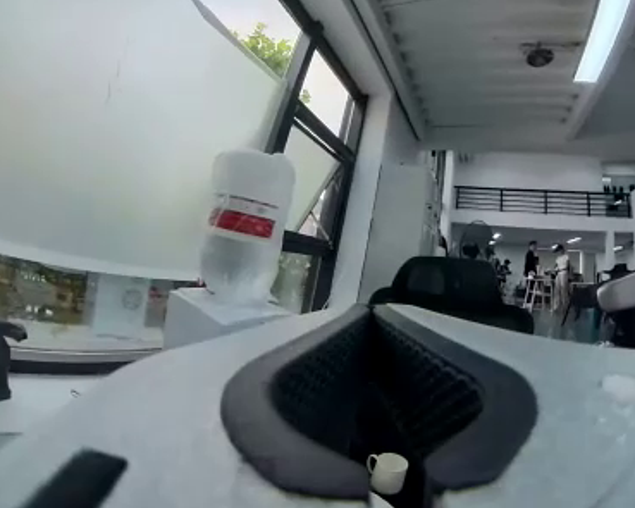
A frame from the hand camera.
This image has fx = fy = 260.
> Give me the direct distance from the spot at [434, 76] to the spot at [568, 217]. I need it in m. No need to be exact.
About 5.4 metres.
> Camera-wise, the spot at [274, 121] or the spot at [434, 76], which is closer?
The spot at [274, 121].
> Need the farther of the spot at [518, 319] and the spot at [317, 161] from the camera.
The spot at [317, 161].
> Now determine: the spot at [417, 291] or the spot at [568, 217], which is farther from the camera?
The spot at [568, 217].
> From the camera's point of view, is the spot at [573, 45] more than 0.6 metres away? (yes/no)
Yes.
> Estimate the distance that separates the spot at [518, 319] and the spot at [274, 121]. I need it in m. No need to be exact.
About 1.5 metres.
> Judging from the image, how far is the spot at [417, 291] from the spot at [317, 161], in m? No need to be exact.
About 1.4 metres.
